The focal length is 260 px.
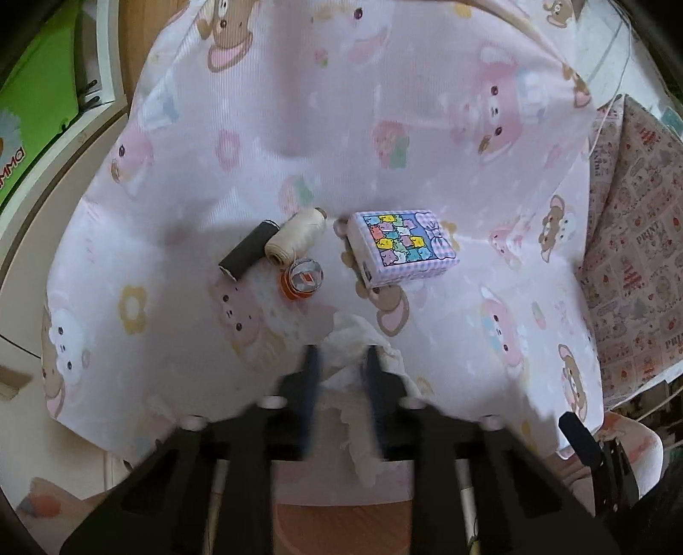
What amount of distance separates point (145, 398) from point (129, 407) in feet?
0.05

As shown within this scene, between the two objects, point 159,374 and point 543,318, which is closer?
point 159,374

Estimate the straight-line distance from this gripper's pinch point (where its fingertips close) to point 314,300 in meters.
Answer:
0.05

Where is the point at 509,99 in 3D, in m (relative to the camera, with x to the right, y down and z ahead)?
(0.111, -0.122, 0.112)

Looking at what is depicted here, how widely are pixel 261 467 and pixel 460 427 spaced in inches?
2.34

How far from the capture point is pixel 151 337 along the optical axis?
134 mm

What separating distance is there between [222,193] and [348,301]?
0.12 meters

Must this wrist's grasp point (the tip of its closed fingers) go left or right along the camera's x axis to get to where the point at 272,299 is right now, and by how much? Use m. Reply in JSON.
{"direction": "left", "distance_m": 0.044}

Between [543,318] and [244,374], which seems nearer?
[244,374]

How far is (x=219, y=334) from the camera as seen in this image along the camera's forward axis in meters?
0.15

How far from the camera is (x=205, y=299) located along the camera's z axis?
155 millimetres

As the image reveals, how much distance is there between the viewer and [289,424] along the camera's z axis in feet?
0.24

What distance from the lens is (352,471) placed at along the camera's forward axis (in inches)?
4.88

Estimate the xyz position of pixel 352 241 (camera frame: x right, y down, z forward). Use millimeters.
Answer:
(9, -32, 191)

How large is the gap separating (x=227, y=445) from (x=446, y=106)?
0.661ft

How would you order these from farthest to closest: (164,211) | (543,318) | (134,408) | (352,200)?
1. (543,318)
2. (352,200)
3. (164,211)
4. (134,408)

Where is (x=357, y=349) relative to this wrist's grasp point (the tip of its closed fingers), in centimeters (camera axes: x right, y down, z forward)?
(0.9, -0.1, 0.3)

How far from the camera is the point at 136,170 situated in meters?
0.11

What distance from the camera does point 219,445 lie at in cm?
6.2

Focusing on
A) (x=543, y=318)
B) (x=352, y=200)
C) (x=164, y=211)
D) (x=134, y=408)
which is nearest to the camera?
(x=134, y=408)

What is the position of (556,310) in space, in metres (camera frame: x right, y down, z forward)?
(0.254, 0.030, 0.231)

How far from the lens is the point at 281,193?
0.18 meters

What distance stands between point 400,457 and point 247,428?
0.05m

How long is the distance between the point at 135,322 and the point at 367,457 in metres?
0.17

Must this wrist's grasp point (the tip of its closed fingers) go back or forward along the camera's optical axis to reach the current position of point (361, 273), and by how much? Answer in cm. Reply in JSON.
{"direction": "forward", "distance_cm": 5.6}

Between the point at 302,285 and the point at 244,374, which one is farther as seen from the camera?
the point at 302,285

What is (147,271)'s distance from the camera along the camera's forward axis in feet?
0.49
